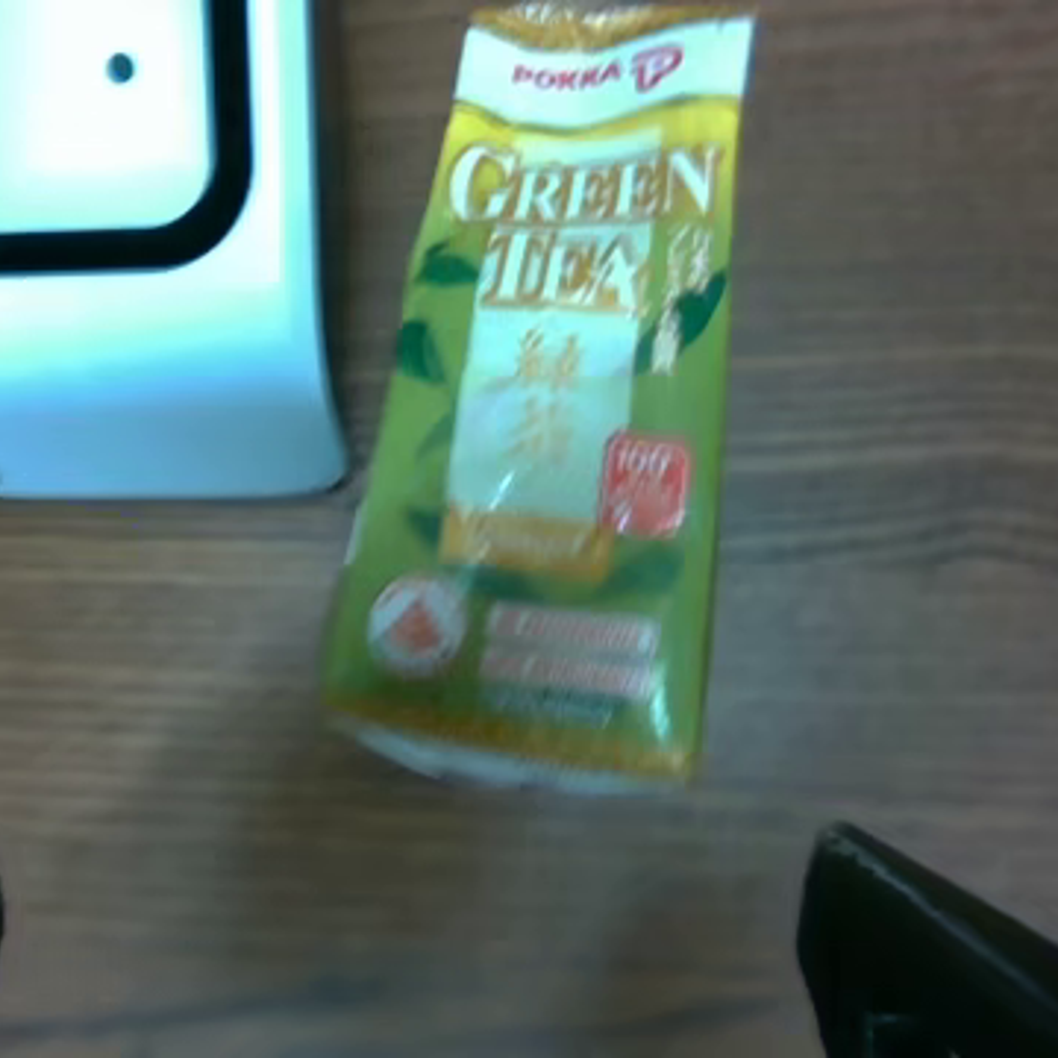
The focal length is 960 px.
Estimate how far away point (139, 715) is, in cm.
19.4
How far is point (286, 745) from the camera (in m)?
0.190
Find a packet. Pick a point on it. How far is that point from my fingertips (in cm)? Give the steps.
Where the fingertips would meet: at (391, 874), depth ≈ 9.5 cm
Packet: at (515, 642), depth ≈ 14.1 cm
Ahead = object depth - fingertip depth = 14.1 - 9.5 = 4.6 cm
Right of the fingertips ≈ 1.8 cm
Down from the fingertips ≈ -1.7 cm
Total distance = sqrt(ahead^2 + right^2 + down^2) = sqrt(4.6^2 + 1.8^2 + (-1.7)^2) = 5.2 cm
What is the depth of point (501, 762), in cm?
14.2
